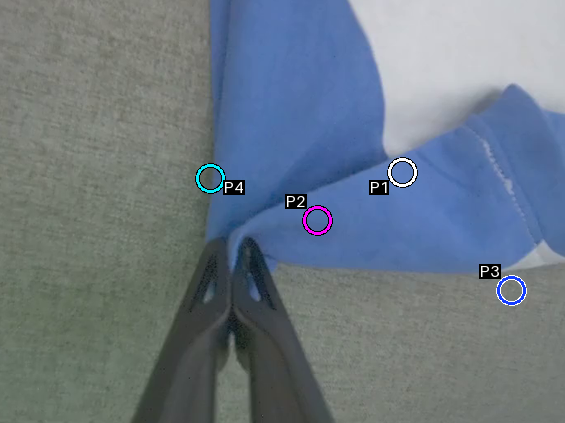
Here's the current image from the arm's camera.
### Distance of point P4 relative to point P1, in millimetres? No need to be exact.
62 mm

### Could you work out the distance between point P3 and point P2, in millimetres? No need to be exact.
102 mm

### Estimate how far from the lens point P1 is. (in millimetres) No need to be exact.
136 mm

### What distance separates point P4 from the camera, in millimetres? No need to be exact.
114 mm

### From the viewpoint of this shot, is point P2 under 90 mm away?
no

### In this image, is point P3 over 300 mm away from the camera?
no

